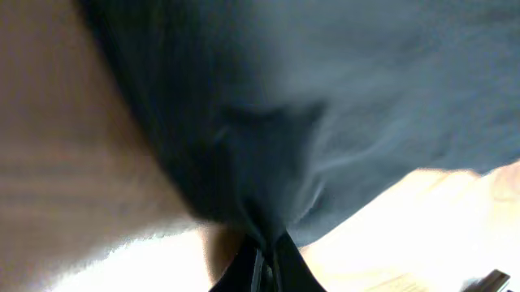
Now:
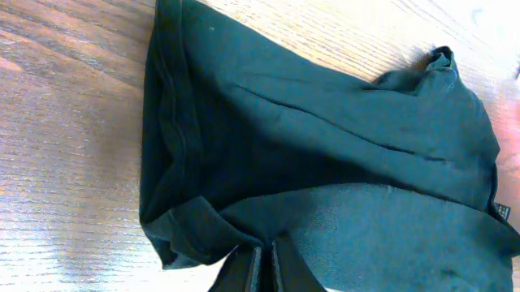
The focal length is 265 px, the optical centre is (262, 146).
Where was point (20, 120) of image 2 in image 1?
out of view
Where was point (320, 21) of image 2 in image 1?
out of view
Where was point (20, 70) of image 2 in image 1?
out of view
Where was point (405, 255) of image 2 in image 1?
[452, 98]
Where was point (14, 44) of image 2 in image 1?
out of view
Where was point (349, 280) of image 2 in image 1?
[396, 114]
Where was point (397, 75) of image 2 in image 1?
out of view
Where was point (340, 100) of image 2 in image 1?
out of view
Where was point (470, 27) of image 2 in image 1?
out of view
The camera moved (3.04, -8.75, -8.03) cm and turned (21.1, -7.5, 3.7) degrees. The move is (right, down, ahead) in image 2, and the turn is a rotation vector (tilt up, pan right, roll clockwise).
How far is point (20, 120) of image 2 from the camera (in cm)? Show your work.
Match in image 1: out of view, so can't triangulate
Depth ≈ 14.8 cm
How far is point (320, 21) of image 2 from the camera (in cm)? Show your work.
Match in image 1: out of view, so can't triangulate
Depth ≈ 27.0 cm
